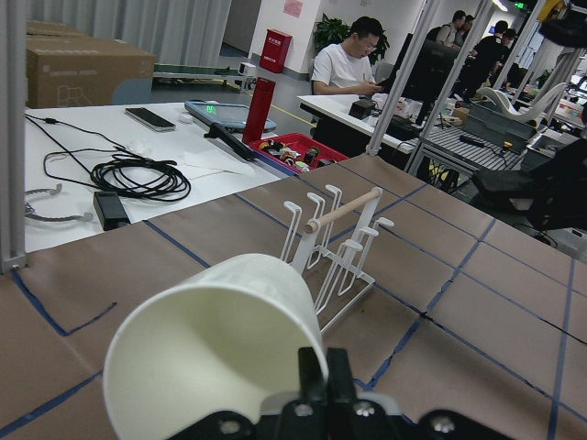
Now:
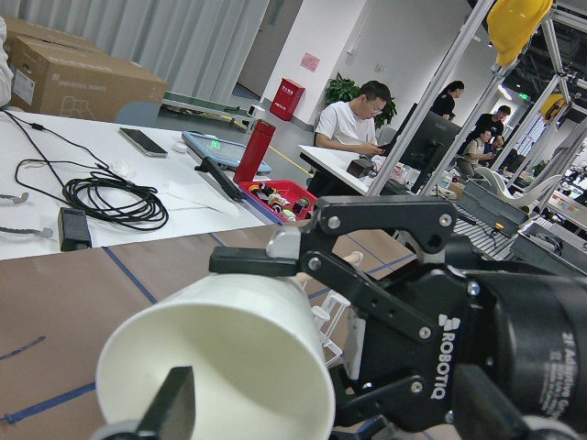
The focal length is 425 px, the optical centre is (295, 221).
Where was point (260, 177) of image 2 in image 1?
[267, 134]
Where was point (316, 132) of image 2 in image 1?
[313, 80]
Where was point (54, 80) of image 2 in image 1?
[45, 72]
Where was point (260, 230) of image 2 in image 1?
[278, 184]
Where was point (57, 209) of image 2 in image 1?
[90, 194]
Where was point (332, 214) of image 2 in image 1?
moved
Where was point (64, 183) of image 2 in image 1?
[90, 170]
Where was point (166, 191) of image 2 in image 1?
[183, 161]
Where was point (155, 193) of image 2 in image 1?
[175, 166]
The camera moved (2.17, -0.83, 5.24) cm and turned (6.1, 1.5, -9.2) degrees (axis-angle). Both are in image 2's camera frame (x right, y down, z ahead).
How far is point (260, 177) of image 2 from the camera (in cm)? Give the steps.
Match in image 1: (267, 134)
Lens distortion: small
Corrected for the turn = (267, 134) rotated by (-6.1, -1.5, 9.2) degrees = (267, 176)
Parallax in x = 267 - 260 = 7 px, too small to triangulate
Depth ≈ 153.4 cm
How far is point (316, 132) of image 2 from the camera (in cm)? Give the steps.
Match in image 1: (313, 80)
Lens distortion: small
Corrected for the turn = (313, 80) rotated by (-6.1, -1.5, 9.2) degrees = (320, 132)
Parallax in x = 320 - 316 = 4 px, too small to triangulate
Depth ≈ 288.3 cm
